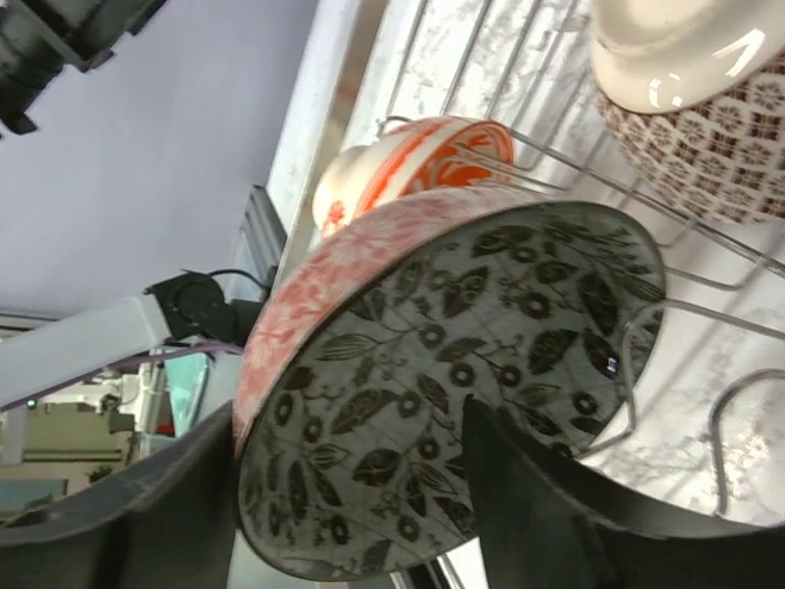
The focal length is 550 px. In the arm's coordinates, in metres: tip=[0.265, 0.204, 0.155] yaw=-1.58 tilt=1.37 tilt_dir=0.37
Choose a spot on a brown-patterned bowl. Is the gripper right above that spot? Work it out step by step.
Brown-patterned bowl: pixel (729, 126)
Spot straight below the gripper: (676, 435)
Error right in the picture ≈ 0.072 m
Error up in the picture ≈ 0.072 m
Picture right, in the arm's axes = (cos(yaw), sin(yaw)) = (cos(-1.58), sin(-1.58)) = (-0.009, -1.000)
Picture up, in the arm's axes = (-sin(yaw), cos(yaw)) = (1.000, -0.009)
Move = error right × picture right + error up × picture up = 0.072 × (-0.009, -1.000) + 0.072 × (1.000, -0.009) = (0.071, -0.073) m
New position = tip + move = (0.265, 0.204) + (0.071, -0.073) = (0.336, 0.131) m
Length of the move = √(0.071² + (-0.073)²) = 0.102 m
Lined up (within 0.02 m)? 0.102 ≥ 0.02, so no
